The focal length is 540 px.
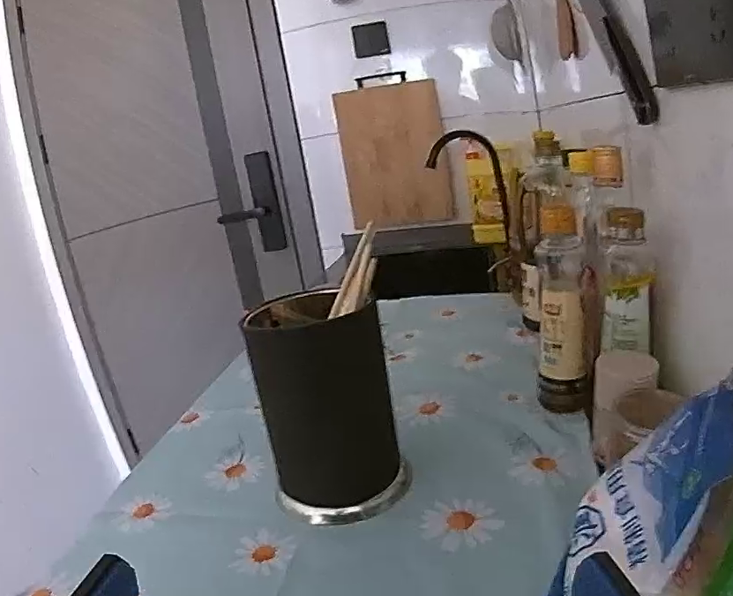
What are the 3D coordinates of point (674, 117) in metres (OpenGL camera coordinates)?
(0.236, 0.153, -0.360)

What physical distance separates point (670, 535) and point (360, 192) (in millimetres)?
1226

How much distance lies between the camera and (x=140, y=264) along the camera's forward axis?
161.3 centimetres

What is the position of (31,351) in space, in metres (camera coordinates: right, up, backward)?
(-1.112, -0.129, -1.557)

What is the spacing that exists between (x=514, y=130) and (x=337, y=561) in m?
1.16

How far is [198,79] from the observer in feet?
4.56

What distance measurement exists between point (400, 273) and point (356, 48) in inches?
23.22

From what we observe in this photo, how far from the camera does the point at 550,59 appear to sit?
895 mm

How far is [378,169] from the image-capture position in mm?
1348

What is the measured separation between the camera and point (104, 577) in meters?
0.09

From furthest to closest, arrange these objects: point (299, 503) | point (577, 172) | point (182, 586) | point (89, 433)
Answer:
point (89, 433), point (577, 172), point (299, 503), point (182, 586)

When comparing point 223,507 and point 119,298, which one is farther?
point 119,298

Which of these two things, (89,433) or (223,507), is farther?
(89,433)

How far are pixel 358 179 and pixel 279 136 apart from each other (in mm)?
251

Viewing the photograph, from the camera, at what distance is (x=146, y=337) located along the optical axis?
1.69m

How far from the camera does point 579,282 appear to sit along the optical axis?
483mm

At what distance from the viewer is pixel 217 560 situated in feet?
1.24

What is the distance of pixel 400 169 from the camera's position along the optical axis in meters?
1.34

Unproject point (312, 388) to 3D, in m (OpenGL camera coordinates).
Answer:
(-0.038, -0.064, -0.381)

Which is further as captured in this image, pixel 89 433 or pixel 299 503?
pixel 89 433

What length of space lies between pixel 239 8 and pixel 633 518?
1467mm

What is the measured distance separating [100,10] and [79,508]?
1.69 metres

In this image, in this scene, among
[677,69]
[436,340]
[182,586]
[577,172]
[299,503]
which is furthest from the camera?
[436,340]
